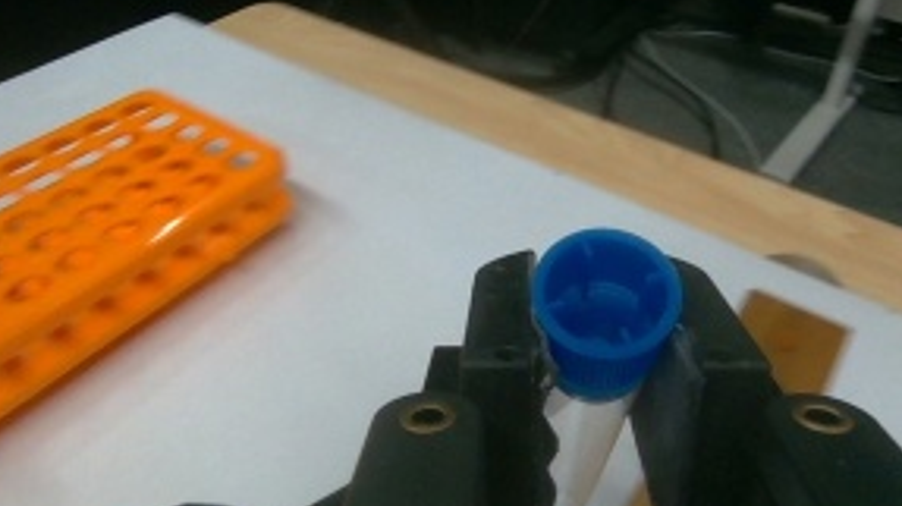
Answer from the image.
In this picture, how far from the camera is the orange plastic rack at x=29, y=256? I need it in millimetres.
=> 300 mm
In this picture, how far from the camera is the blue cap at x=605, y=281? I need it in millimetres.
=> 97 mm
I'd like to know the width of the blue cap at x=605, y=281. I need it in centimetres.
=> 1.9 cm
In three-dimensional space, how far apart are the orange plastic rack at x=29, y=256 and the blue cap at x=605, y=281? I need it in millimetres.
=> 305 mm
